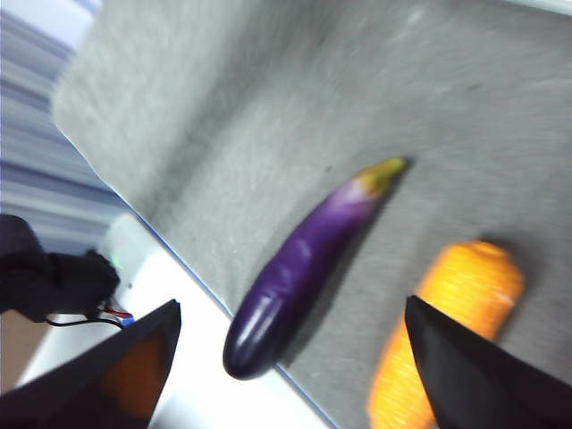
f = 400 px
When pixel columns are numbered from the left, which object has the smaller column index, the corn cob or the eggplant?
The eggplant

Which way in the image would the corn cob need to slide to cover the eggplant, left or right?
Left

